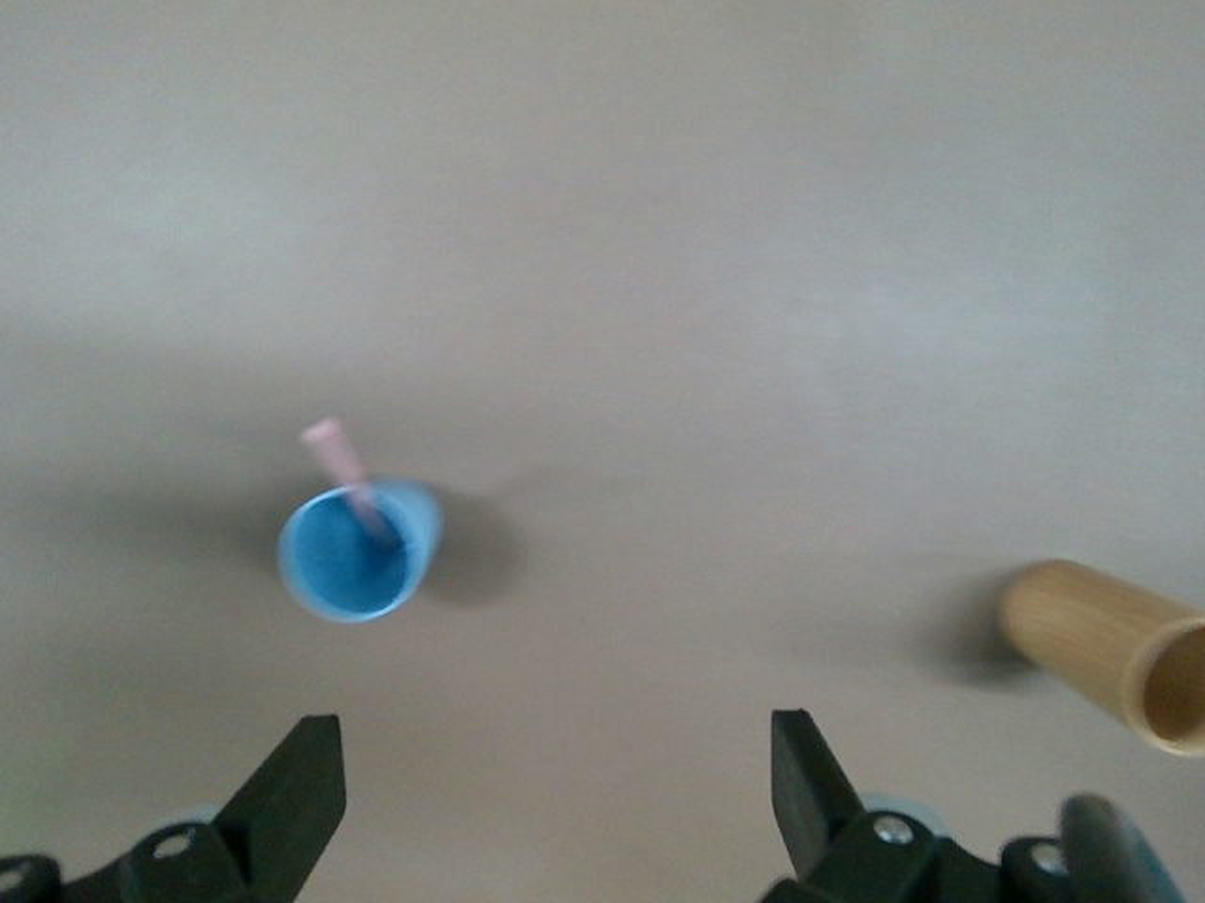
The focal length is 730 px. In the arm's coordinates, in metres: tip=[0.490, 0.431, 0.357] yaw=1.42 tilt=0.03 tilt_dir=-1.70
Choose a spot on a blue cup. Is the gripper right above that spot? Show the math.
Blue cup: at (341, 572)
Where the gripper would land: (600, 480)
Gap right in the picture ≈ -0.164 m
Gap up in the picture ≈ -0.048 m
Picture right, in the arm's axes = (cos(yaw), sin(yaw)) = (cos(1.42), sin(1.42)) = (0.150, 0.989)
Picture up, in the arm's axes = (-sin(yaw), cos(yaw)) = (-0.989, 0.150)
Move = gap right · picture right + gap up · picture up = -0.164 · (0.150, 0.989) + (-0.048) · (-0.989, 0.150) = (0.023, -0.169) m
Goal = tip + move = (0.490, 0.431) + (0.023, -0.169) = (0.513, 0.262) m
Distance to move = √(0.023² + (-0.169)²) = 0.171 m
Lined up (within 0.02 m)? 0.171 ≥ 0.02, so no
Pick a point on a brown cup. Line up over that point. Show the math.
Brown cup: at (1119, 640)
Where the gripper would land: (600, 480)
Gap right in the picture ≈ 0.307 m
Gap up in the picture ≈ -0.084 m
Picture right, in the arm's axes = (cos(yaw), sin(yaw)) = (cos(1.42), sin(1.42)) = (0.150, 0.989)
Picture up, in the arm's axes = (-sin(yaw), cos(yaw)) = (-0.989, 0.150)
Move = gap right · picture right + gap up · picture up = 0.307 · (0.150, 0.989) + (-0.084) · (-0.989, 0.150) = (0.129, 0.291) m
Goal = tip + move = (0.490, 0.431) + (0.129, 0.291) = (0.619, 0.722) m
Distance to move = √(0.129² + 0.291²) = 0.318 m
Lined up already (within 0.02 m)? 0.318 ≥ 0.02, so no
